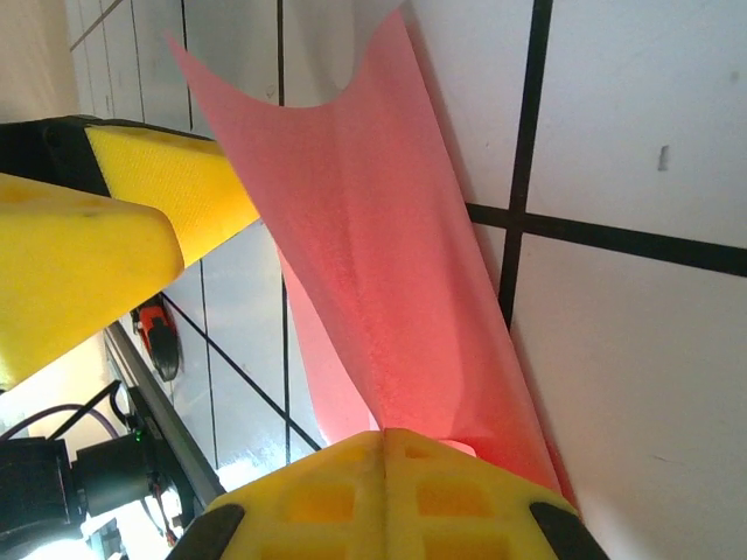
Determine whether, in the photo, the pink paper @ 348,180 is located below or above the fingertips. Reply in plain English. In the photo, the pink paper @ 348,180 is above the fingertips.
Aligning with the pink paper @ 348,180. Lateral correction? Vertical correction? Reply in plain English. Jog 9 mm to the left and 43 mm up.
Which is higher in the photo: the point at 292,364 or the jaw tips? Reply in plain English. In the photo, the point at 292,364 appears higher than the jaw tips.
